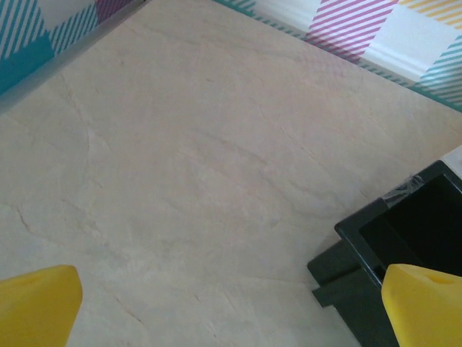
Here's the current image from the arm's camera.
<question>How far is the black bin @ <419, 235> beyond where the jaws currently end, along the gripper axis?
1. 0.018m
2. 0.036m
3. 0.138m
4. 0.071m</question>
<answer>3.</answer>
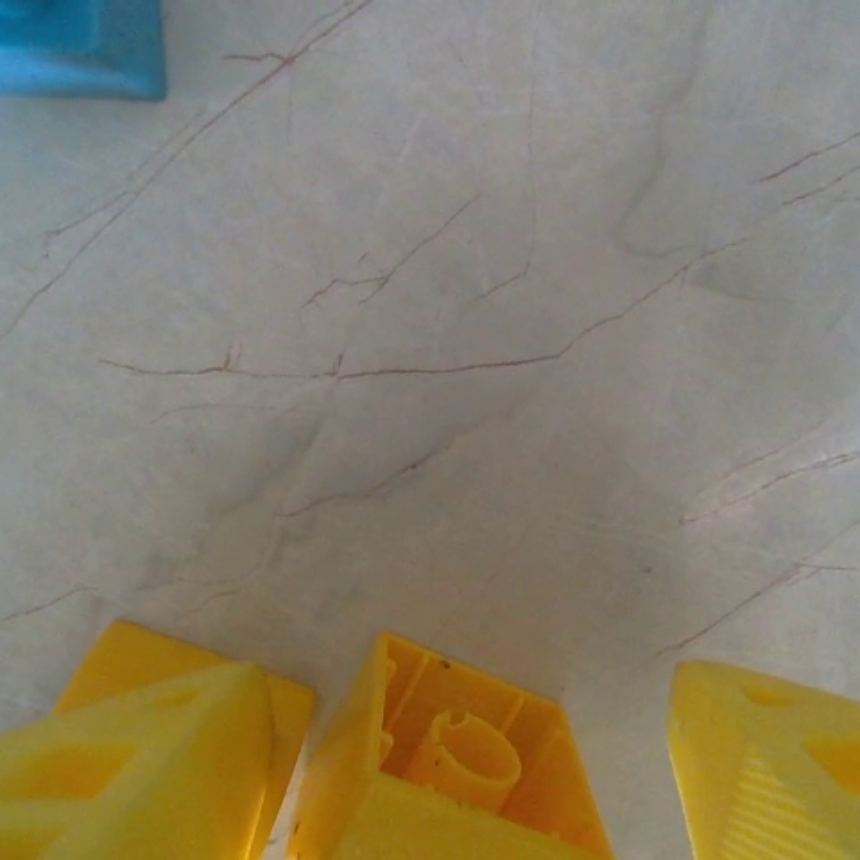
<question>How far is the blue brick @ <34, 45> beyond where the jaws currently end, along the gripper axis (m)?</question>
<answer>0.009m</answer>
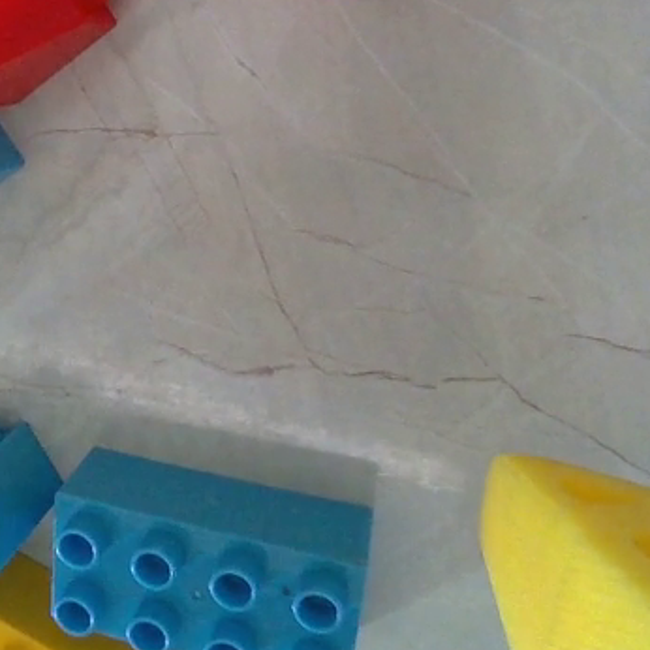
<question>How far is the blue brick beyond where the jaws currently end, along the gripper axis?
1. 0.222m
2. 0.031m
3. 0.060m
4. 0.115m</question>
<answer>2.</answer>
